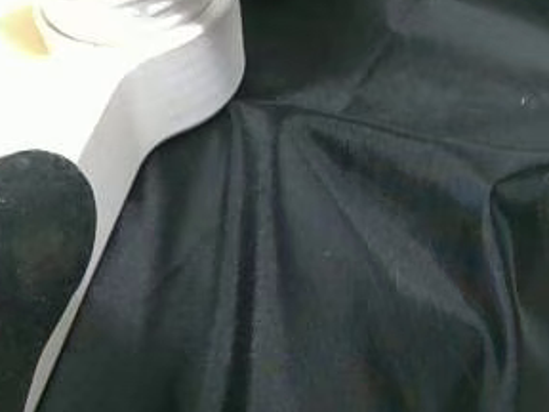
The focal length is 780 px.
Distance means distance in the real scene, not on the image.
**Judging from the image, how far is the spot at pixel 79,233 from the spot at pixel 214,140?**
10.0 cm

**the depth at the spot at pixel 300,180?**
18.6 cm

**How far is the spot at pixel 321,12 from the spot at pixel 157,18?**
6.9 cm

